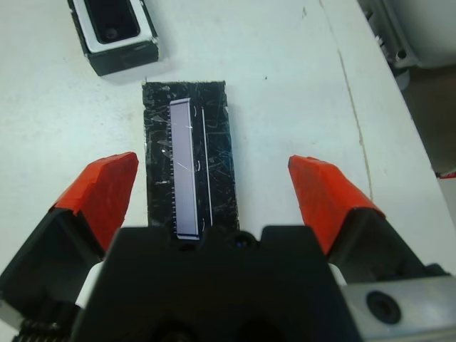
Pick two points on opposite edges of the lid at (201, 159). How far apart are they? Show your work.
True size ≈ 5.2 cm
Edge pixels: (147, 161), (232, 158)
Apparent size = √((232 - 147)² + (161 - 158)²) = 85 px
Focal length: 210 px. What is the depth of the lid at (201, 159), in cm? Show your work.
Depth = focal length × true size / apparent size = 210 × 5.2 / 85 = 12.8 cm
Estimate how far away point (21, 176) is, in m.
0.15
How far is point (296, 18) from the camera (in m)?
0.19
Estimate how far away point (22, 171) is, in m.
0.15
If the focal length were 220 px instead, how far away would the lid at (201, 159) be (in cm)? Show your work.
Depth = focal length × true size / apparent size = 220 × 5.2 / 85 = 13.5 cm
